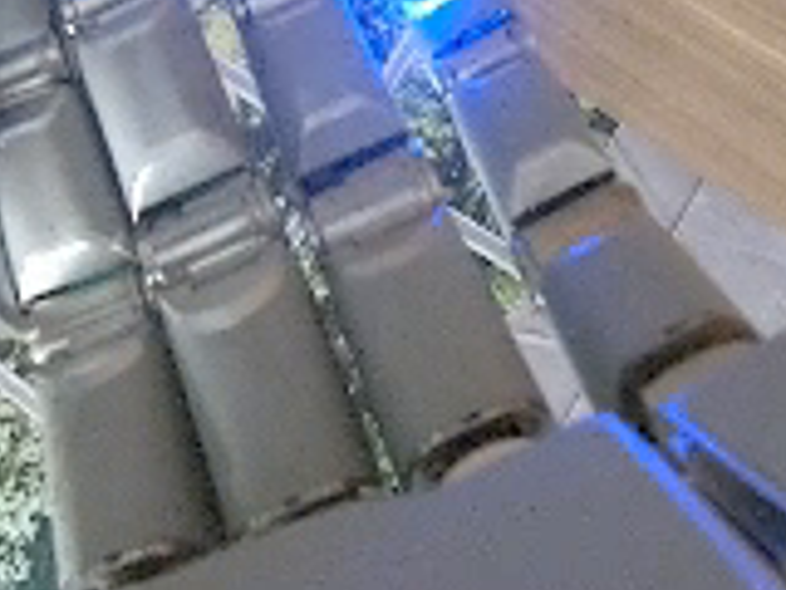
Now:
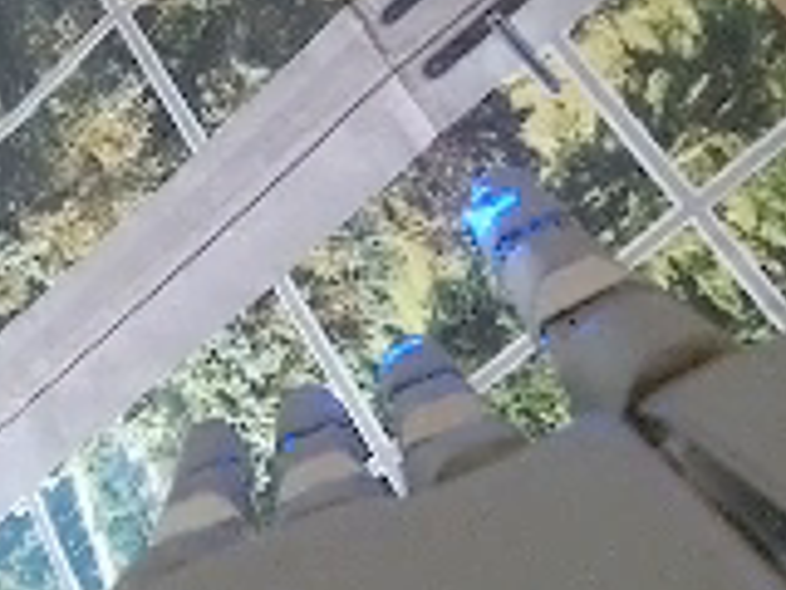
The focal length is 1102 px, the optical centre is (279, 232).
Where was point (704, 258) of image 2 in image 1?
hidden
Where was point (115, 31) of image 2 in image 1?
out of view
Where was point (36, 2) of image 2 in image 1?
out of view
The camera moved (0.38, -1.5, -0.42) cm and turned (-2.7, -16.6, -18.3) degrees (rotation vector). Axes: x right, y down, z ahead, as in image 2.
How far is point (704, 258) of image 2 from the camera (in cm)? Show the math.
In image 1: hidden, so can't triangulate
Depth ≈ 53.1 cm
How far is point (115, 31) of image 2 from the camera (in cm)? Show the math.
In image 1: out of view, so can't triangulate
Depth ≈ 71.3 cm
